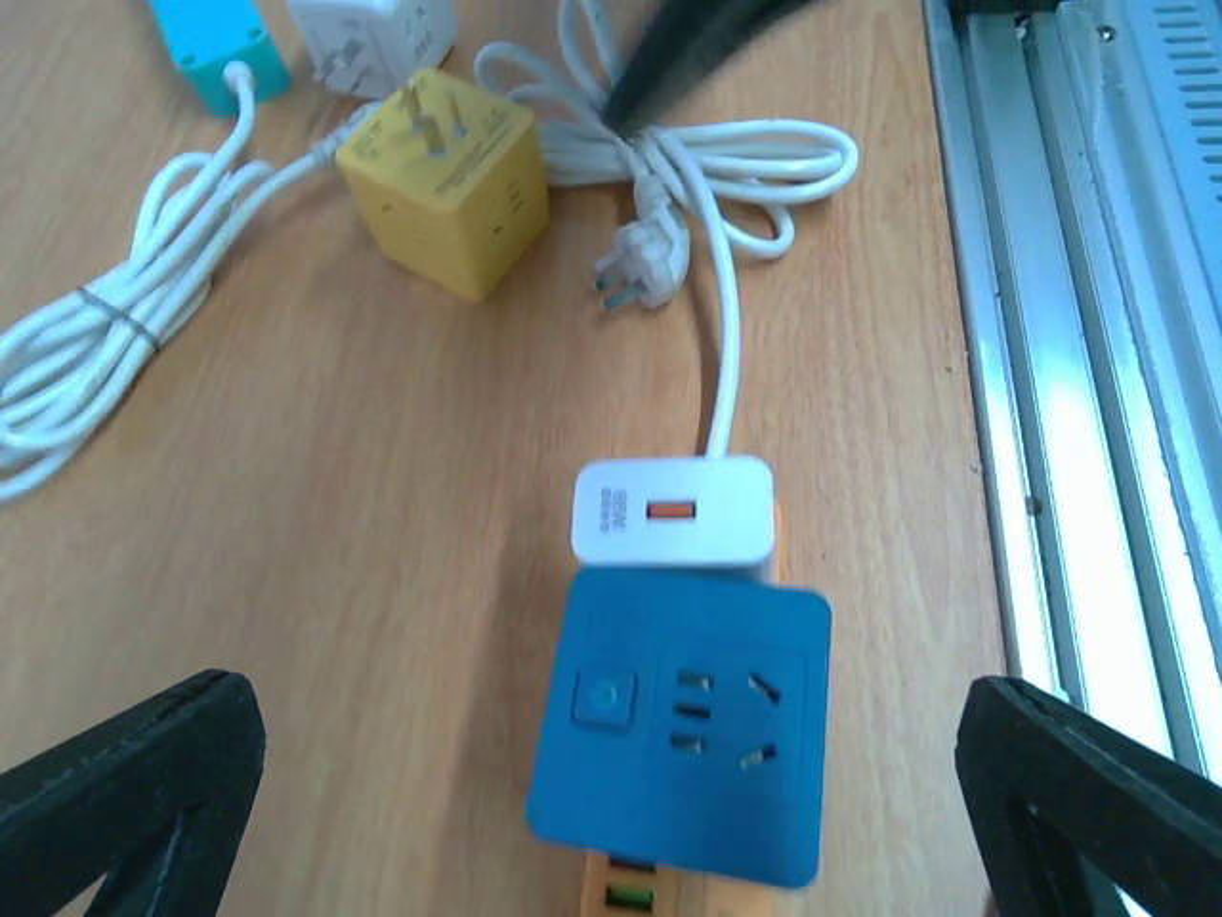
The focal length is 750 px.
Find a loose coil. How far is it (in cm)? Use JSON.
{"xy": [745, 163], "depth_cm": 31.4}
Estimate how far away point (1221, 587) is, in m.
0.238
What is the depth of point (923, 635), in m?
0.245
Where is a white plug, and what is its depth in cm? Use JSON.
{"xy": [673, 512], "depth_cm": 18.5}
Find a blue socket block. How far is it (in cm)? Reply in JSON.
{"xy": [684, 736], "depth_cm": 15.4}
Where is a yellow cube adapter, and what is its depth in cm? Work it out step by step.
Pixel: (443, 182)
Edge pixels: (374, 113), (529, 243)
Size in the image = √((529 − 374)² + (243 − 113)²) = 202 px
Real size ≈ 8.0 cm
Distance = focal length × real size ÷ size in the image = 750 × 8.0 ÷ 202 = 29.7 cm
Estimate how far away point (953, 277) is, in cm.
30.7
